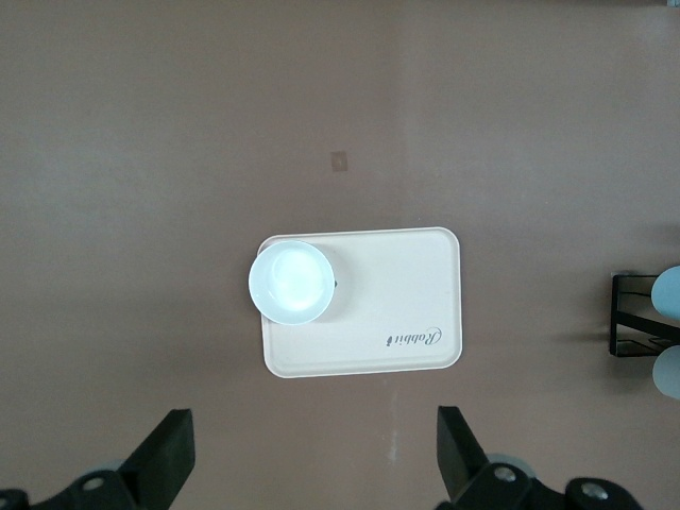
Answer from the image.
distance camera the white bowl at pixel (291, 281)
(A) 5.7 inches
(B) 11.7 inches
(C) 23.8 inches
(D) 2.8 inches
(C) 23.8 inches
What left-right shift would put the TCP in line with the white bowl at pixel (291, 281)?
(A) left by 2.6 inches
(B) right by 2.6 inches
(A) left by 2.6 inches
